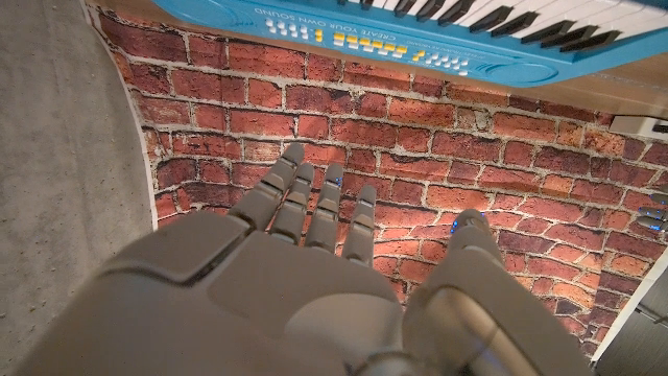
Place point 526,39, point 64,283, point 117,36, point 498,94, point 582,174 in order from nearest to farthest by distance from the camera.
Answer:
point 526,39
point 64,283
point 117,36
point 498,94
point 582,174

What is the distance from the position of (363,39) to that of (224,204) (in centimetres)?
60.2

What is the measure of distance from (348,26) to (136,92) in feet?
1.73

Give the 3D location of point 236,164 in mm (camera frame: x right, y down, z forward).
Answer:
(-286, -82, 650)

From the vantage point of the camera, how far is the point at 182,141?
62.3 cm

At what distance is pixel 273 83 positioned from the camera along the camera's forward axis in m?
0.59

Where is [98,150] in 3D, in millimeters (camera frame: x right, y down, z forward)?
(-499, -87, 482)

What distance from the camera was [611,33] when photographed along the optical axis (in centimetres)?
16.7

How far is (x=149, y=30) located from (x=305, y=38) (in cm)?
52.9

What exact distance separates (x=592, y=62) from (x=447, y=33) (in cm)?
12.9

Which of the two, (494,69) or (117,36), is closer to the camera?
(494,69)

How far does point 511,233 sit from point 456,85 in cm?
47.6

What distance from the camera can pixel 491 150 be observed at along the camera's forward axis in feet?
2.12

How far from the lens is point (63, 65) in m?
0.40

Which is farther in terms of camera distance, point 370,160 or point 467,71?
point 370,160

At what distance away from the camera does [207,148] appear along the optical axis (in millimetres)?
634

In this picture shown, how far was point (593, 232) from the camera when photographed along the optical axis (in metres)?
0.74

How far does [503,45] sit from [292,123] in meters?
0.51

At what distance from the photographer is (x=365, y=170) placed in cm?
66.8

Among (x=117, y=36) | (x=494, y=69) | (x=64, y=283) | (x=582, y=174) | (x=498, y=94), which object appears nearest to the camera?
(x=494, y=69)

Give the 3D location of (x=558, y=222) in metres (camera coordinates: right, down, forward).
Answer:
(0.696, 0.079, 0.731)

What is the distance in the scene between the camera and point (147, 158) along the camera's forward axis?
504 millimetres

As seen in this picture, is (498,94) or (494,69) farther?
(498,94)
